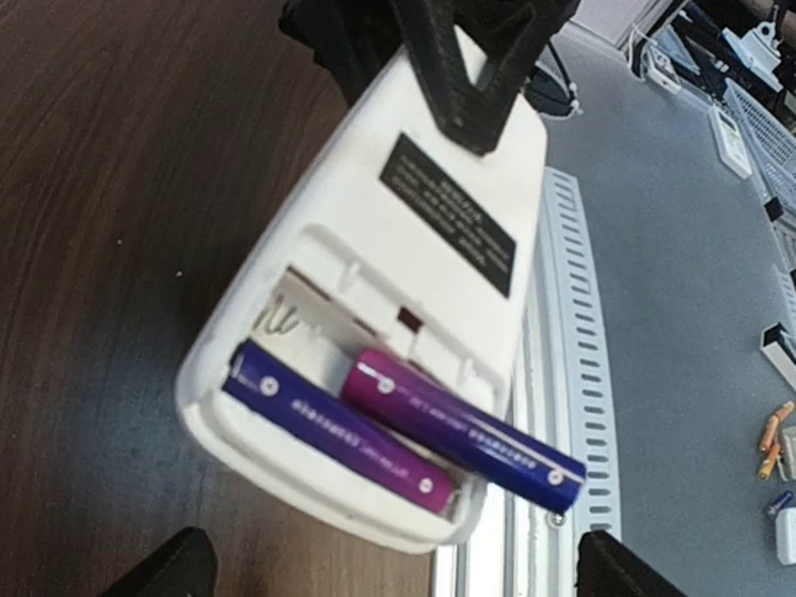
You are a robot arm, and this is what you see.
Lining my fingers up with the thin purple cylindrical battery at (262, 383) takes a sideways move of 1.7 cm left.
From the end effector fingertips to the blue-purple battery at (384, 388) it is 4.5 cm.
